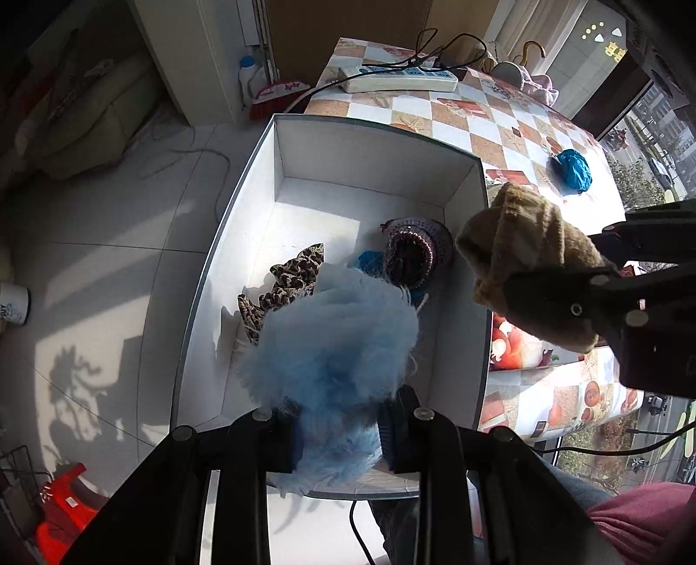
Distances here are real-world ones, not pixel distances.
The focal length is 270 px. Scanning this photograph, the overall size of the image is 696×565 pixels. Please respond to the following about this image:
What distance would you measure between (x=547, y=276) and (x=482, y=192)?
0.497ft

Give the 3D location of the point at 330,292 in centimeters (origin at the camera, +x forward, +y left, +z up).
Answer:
(9.2, 0.4, 0.1)

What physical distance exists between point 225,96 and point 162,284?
2.725 ft

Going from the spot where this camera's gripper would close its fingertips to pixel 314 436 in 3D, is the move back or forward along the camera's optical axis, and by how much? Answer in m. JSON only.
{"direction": "back", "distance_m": 0.050}

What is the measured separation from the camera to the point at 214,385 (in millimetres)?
205

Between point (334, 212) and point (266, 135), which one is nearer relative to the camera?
point (266, 135)

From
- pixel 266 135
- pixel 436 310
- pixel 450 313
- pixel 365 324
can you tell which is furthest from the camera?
pixel 436 310

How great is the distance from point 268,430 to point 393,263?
180 millimetres

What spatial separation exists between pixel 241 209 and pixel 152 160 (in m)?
1.261

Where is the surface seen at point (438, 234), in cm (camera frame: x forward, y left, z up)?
(23.5, -9.1, 5.8)

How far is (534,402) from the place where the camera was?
0.808 ft

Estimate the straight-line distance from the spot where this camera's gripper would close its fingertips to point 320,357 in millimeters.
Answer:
60

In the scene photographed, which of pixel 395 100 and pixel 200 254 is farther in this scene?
pixel 200 254

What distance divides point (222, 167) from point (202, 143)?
23.2 centimetres

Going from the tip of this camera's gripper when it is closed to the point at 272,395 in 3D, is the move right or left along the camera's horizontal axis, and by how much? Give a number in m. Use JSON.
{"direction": "left", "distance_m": 0.020}

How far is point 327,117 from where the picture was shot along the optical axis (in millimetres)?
206

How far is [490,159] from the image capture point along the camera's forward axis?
33.1cm

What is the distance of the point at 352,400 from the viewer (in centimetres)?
7.9

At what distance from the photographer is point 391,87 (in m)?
0.343

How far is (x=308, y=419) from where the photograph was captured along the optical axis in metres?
0.078

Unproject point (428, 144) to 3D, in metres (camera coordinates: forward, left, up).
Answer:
(0.212, -0.082, 0.142)

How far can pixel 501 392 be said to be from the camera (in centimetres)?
24.9

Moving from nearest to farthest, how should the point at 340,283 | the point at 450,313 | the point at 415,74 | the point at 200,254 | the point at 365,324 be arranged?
the point at 365,324, the point at 340,283, the point at 450,313, the point at 415,74, the point at 200,254

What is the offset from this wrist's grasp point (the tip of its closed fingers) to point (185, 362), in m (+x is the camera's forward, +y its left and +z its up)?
(0.019, 0.102, -0.008)

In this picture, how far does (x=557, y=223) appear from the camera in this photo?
7.3cm

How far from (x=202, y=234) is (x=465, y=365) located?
0.940 meters

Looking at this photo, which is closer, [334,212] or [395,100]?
[334,212]
